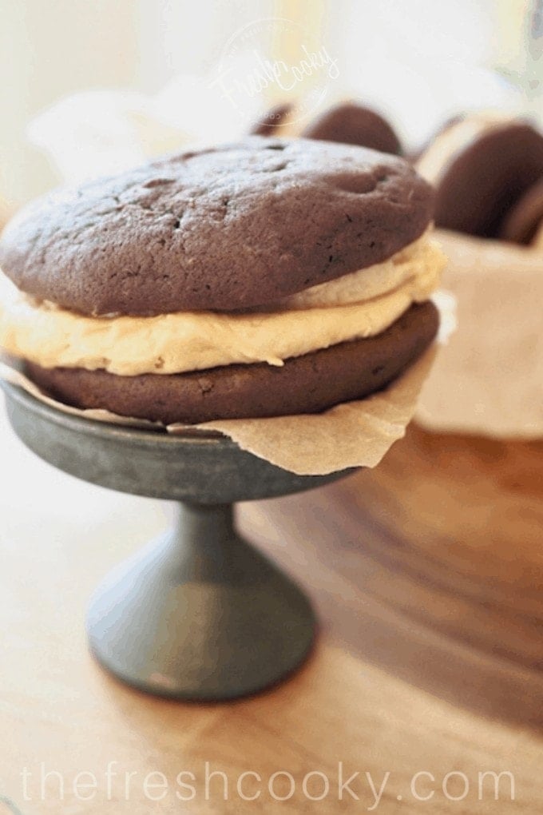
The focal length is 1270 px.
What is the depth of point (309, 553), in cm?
32.4
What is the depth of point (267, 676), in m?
0.28
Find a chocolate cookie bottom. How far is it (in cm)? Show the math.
Location: (254, 379)
Opposite edges: (52, 396), (423, 351)
Apparent size = sqrt((423 - 52)^2 + (396 - 351)^2) = 374 px
Actual size: about 7.6 cm
Distance = focal length * actual size / apparent size = 1270 * 7.6 / 374 = 25.8 cm
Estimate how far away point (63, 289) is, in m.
0.26
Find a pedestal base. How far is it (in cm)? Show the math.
Location: (200, 614)
Opposite edges: (89, 613), (314, 616)
Apparent size = sqrt((314 - 89)^2 + (616 - 613)^2) = 225 px
Actual size: about 5.2 cm
Distance = focal length * actual size / apparent size = 1270 * 5.2 / 225 = 29.4 cm
